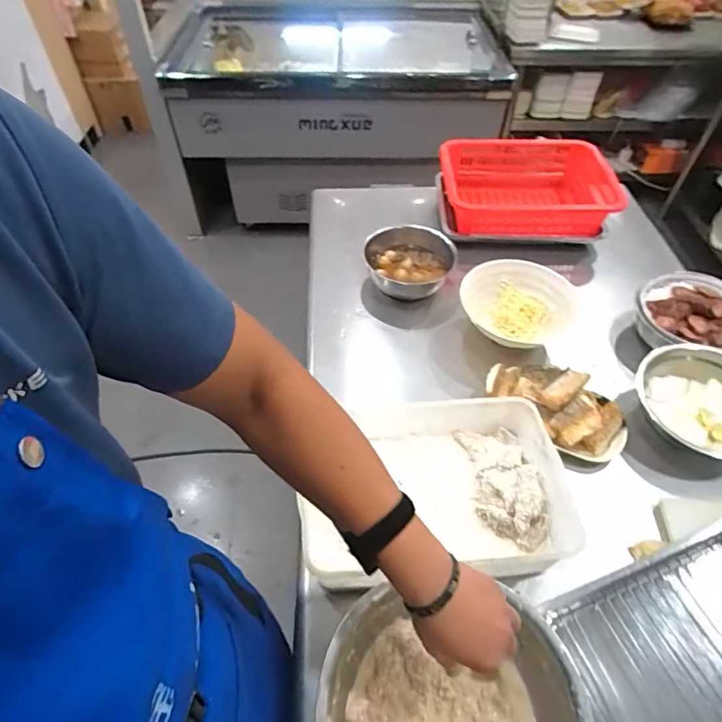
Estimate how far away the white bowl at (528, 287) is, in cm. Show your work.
Edge pixels: (460, 303), (579, 303)
True size ≈ 23.7 cm
Size in the image = 579 - 460 = 119 px
Focal length ≈ 480 px
Distance = focal length × true size / size in the image = 480 × 23.7 / 119 = 95.6 cm
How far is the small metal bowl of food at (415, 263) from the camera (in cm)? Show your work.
Edge pixels: (363, 257), (457, 257)
True size ≈ 20.4 cm
Size in the image = 457 - 363 = 94 px
Distance = focal length × true size / size in the image = 480 × 20.4 / 94 = 104.2 cm
